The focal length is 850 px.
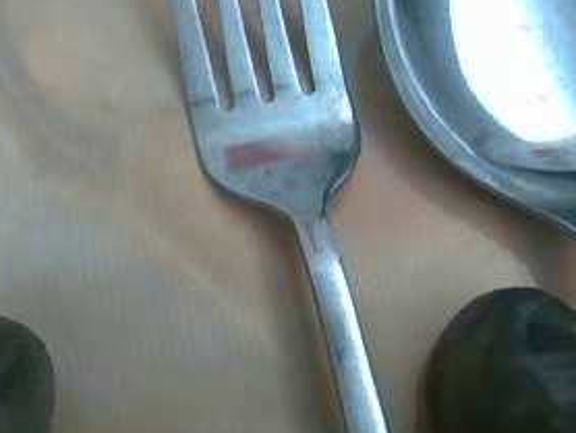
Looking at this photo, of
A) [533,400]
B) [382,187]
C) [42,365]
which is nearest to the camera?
[533,400]

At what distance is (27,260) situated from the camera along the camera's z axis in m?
0.115

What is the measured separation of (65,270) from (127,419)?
0.024 meters

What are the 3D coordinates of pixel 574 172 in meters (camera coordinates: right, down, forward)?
(0.037, -0.005, 0.114)

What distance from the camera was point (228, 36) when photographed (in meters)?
0.132

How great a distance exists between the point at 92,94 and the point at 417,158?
0.050 meters

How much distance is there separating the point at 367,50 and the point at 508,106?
26 mm

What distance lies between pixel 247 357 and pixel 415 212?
0.103ft

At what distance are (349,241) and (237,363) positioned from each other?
2.3cm

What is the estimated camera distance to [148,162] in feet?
0.405

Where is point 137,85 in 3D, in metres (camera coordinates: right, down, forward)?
(-0.023, -0.020, 0.130)

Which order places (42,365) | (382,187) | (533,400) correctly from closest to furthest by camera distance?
(533,400), (42,365), (382,187)

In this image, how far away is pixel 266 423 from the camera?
0.104 m

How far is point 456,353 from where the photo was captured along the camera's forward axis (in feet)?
0.330

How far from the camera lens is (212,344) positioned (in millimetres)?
110

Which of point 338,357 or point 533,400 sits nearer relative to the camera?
point 533,400

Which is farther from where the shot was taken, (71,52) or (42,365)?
(71,52)

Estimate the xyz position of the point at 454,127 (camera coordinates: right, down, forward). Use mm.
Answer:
(22, -11, 116)

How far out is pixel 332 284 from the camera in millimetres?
112

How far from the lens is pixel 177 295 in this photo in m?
0.113

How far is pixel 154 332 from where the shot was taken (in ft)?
0.362

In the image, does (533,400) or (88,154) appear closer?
(533,400)
